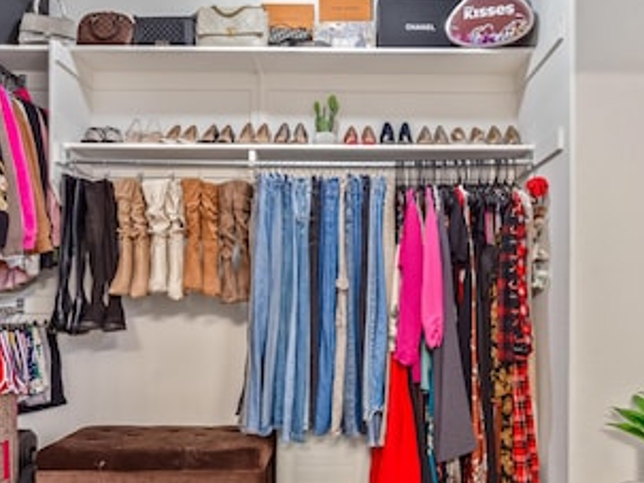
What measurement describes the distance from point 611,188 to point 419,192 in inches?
27.7

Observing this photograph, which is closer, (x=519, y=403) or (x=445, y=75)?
(x=519, y=403)

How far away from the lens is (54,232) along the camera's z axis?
2.83 m

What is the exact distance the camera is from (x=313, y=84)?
327 cm

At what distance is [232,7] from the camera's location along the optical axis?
128 inches

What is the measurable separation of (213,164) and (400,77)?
950mm

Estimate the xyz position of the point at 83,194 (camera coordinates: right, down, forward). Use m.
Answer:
(-0.99, -0.19, 2.95)

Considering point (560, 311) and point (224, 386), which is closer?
point (560, 311)

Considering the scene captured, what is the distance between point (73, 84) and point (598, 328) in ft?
7.79

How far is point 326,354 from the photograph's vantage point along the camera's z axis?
267cm

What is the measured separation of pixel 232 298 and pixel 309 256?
43 centimetres

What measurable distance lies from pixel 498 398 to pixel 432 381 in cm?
26

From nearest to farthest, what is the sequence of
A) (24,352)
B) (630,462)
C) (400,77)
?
(630,462) → (24,352) → (400,77)

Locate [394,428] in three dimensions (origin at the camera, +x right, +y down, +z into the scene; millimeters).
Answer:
(282, 726, 2631)

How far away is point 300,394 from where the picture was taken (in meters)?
2.64

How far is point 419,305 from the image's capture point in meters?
2.59

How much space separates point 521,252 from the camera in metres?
2.55

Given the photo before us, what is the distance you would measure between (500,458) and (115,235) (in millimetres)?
1815

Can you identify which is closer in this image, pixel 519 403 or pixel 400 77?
pixel 519 403

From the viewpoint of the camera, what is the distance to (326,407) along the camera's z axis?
2638 mm

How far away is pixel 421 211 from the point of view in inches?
106

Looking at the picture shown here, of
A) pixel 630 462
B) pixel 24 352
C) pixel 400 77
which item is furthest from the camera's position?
pixel 400 77

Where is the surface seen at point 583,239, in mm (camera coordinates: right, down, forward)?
(890, -4, 2331)
